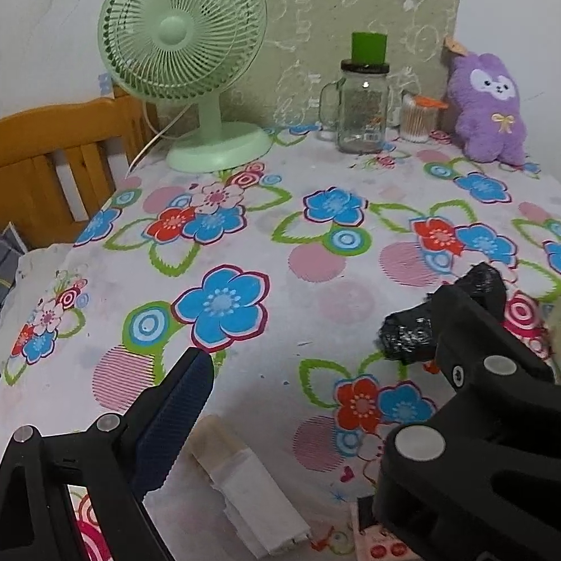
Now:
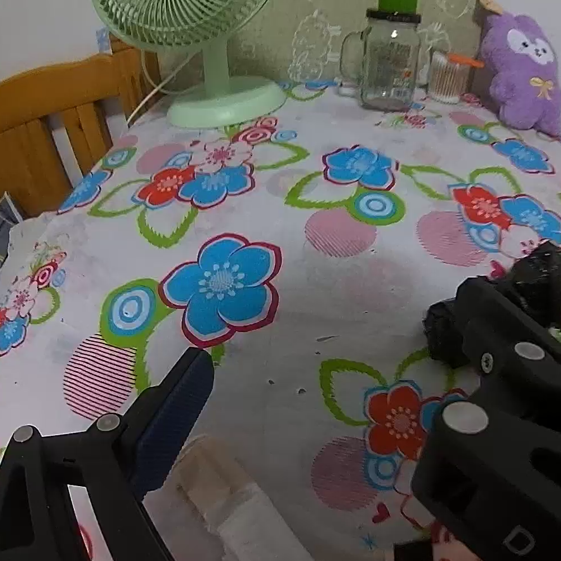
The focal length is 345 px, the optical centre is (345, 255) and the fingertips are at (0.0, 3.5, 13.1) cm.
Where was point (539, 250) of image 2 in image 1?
[474, 270]
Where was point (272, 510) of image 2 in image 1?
[263, 470]
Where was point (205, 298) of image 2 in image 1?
[209, 316]
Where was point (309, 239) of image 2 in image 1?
[291, 269]
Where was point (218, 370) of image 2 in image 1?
[221, 369]
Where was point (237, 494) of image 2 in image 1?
[236, 456]
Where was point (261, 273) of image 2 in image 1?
[253, 296]
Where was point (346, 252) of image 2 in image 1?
[321, 278]
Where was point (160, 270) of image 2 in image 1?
[171, 294]
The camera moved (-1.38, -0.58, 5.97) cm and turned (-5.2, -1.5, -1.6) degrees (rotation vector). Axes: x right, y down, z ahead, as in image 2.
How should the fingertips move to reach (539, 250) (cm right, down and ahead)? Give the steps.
Same point in image 1: (474, 270)
Lens distortion: too large to triangulate
Estimated depth ≈ 19.0 cm
Right of the camera ≈ 12.1 cm
Down from the camera ≈ -0.3 cm
Offset = (right, down, depth) - fingertips = (12.1, -0.3, 19.0) - (0.0, 3.5, 13.1) = (12.1, -3.8, 5.9) cm
Is that point where the fingertips would close? no
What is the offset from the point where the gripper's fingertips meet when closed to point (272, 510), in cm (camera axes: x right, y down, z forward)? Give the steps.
Same point in image 1: (263, 470)
Lens distortion: too large to triangulate
Estimated depth ≈ 11.5 cm
Right of the camera ≈ -3.1 cm
Down from the camera ≈ 10.9 cm
Offset = (right, down, depth) - fingertips = (-3.1, 10.9, 11.5) - (0.0, 3.5, 13.1) = (-3.1, 7.4, -1.6) cm
Is that point where the fingertips would close? no
